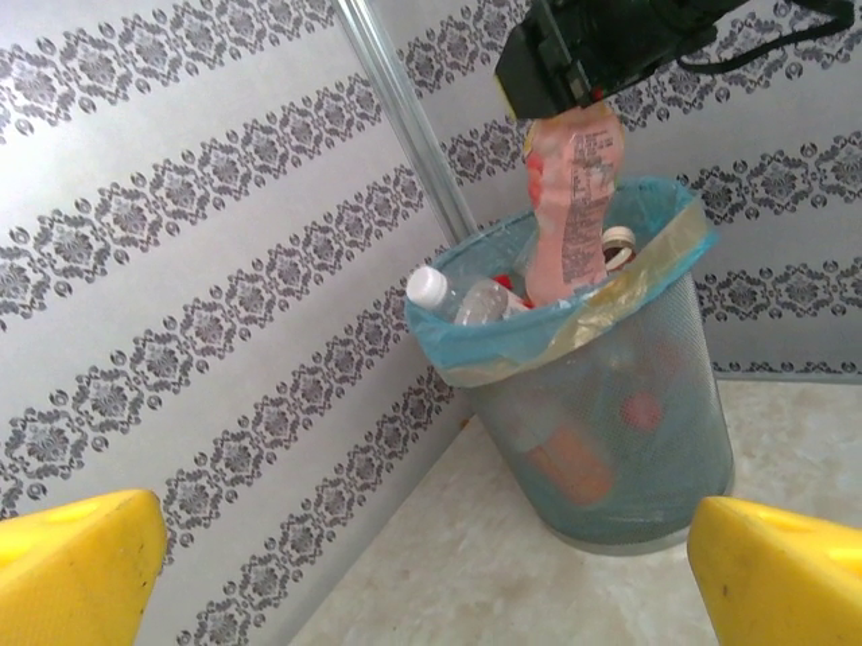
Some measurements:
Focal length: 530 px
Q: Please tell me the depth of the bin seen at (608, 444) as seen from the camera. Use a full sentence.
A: The bin seen at (608, 444) has a depth from the camera of 43.8 cm.
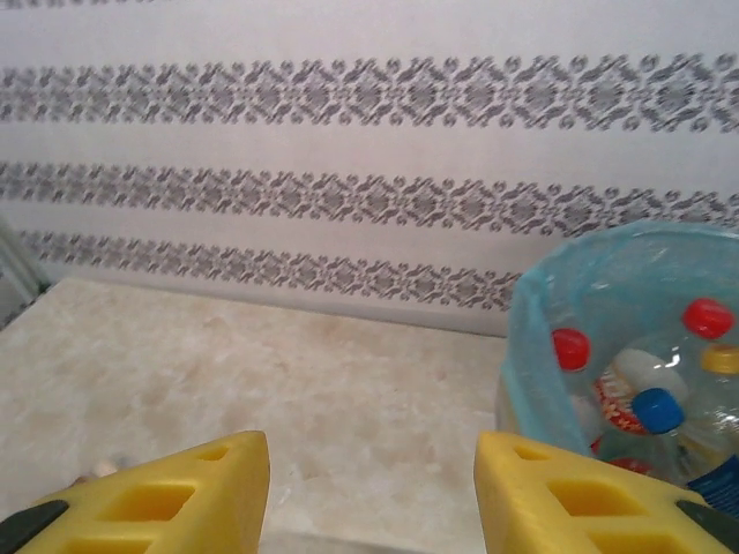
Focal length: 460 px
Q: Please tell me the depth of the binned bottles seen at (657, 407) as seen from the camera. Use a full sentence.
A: The binned bottles seen at (657, 407) has a depth from the camera of 33.7 cm.
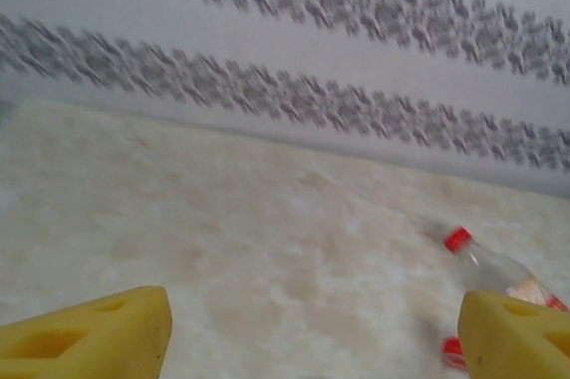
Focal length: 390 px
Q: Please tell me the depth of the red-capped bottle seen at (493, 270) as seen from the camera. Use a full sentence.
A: The red-capped bottle seen at (493, 270) has a depth from the camera of 44.8 cm.
